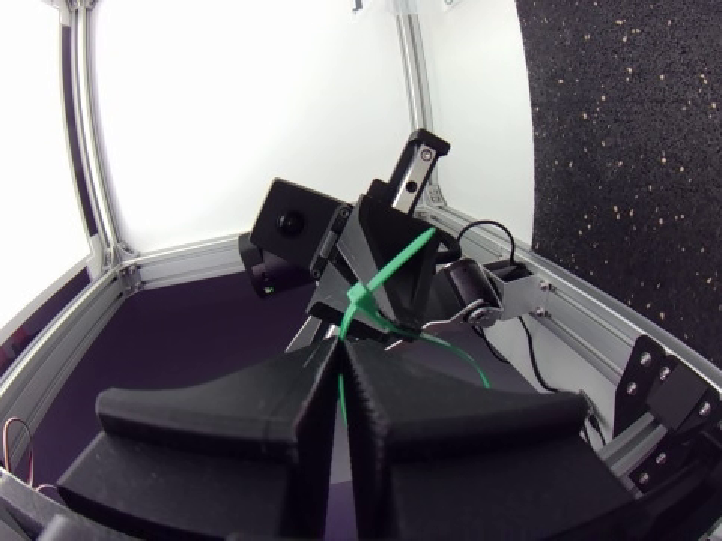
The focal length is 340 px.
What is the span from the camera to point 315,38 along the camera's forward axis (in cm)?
60.5

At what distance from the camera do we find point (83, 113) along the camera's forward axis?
1.658ft

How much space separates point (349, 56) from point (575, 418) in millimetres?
770

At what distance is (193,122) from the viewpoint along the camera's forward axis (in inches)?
24.28

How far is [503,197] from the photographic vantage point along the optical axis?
0.514 m

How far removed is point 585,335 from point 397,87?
62.4 cm

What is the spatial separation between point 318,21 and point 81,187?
25.14 inches

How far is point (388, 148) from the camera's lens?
0.733 metres

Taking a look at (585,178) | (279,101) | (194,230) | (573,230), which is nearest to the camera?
(585,178)

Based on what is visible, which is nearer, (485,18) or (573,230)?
(573,230)

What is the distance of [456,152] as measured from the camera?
0.628m

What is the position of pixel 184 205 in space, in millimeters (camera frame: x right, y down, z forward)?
(-392, -143, 678)

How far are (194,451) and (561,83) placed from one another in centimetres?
43.8

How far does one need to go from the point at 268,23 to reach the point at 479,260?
0.646 metres

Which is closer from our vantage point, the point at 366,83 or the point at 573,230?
the point at 573,230

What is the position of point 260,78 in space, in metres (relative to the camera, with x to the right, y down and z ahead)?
(-0.207, -0.402, 0.615)

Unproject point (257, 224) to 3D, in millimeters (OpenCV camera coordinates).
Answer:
(-63, -28, 203)

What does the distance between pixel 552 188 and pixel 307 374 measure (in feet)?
1.379

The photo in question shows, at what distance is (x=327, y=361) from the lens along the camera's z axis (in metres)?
0.082

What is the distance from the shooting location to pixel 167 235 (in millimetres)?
694

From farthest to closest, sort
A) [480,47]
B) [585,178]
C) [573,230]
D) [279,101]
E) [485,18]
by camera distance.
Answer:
[279,101], [480,47], [485,18], [573,230], [585,178]

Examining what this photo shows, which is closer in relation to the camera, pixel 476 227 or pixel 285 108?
pixel 476 227

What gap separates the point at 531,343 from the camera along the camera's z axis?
498mm
